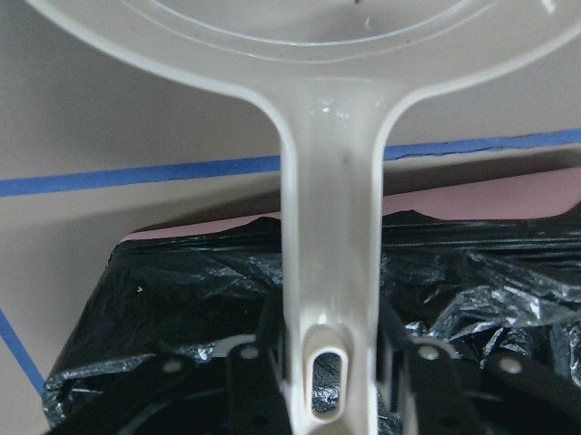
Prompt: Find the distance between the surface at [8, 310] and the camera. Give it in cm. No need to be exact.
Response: Roughly 24 cm

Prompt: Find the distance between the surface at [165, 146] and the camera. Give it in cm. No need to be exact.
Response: Roughly 21 cm

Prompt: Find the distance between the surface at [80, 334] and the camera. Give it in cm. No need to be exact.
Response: Roughly 16 cm

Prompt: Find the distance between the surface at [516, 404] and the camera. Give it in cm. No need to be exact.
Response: Roughly 9 cm

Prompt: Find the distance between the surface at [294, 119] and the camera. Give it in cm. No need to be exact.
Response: Roughly 12 cm

